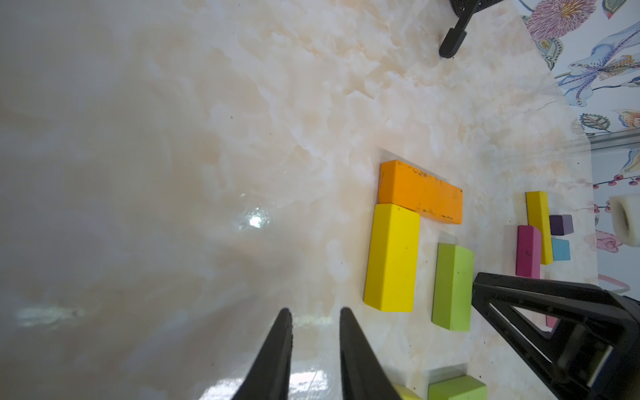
The depth of the lime block located at 452,287 is 6.8 inches.
Centering the claw on the orange block located at 420,190 means moving it 2.9 inches right and 0.8 inches up.
The TCP must translate sideways to align with the yellow block located at 391,258, by 1.8 inches right.
The along-axis distance from the fingertips to the yellow block located at 391,258 works out to 1.7 inches.
The orange block located at 420,190 appears at a camera distance of 6.2 inches.
Relative to my fingers, the lime block located at 452,287 is on my right.
